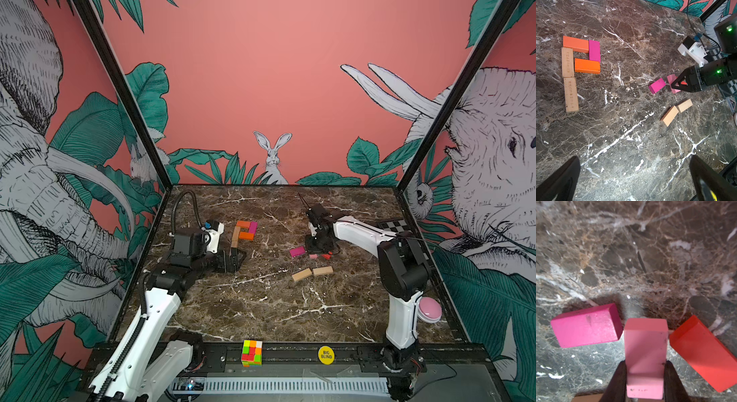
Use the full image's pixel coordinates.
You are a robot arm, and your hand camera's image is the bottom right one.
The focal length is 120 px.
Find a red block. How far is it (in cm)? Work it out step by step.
Pixel: (707, 353)
Opposite edges: (694, 369), (722, 343)
Apparent span = √((722 − 694)² + (369 − 343)²) = 38 px
True span ≈ 3.1 cm
Depth = focal length × true span / apparent span = 120 × 3.1 / 38 = 9.8 cm
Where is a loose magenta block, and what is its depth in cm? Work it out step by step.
Pixel: (587, 325)
Opposite edges: (555, 334), (620, 320)
Apparent span = √((620 − 555)² + (334 − 320)²) = 66 px
True span ≈ 6.2 cm
Depth = focal length × true span / apparent span = 120 × 6.2 / 66 = 11.3 cm
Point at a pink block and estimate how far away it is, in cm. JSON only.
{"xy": [645, 345], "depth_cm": 8.0}
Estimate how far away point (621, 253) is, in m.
0.10
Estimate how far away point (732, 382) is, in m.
0.10
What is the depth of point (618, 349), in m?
0.12
